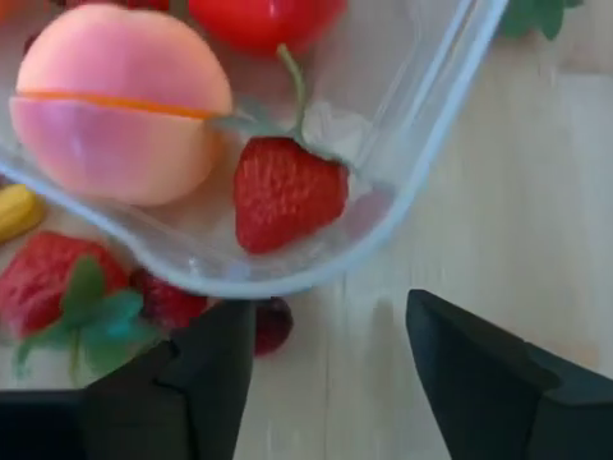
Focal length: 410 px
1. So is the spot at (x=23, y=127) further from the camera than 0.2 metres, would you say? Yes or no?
no
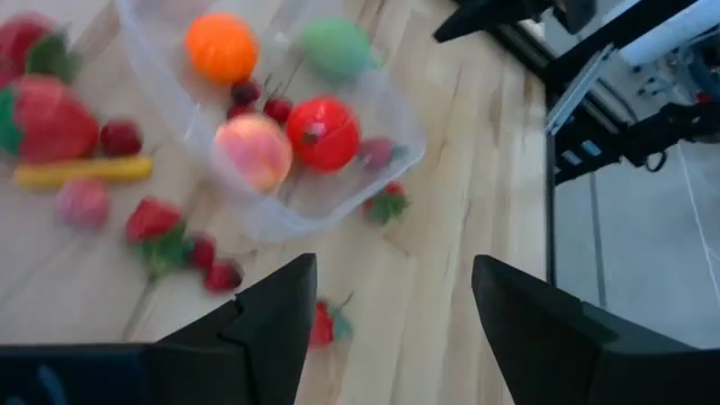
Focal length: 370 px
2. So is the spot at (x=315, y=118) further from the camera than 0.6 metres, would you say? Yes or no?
no
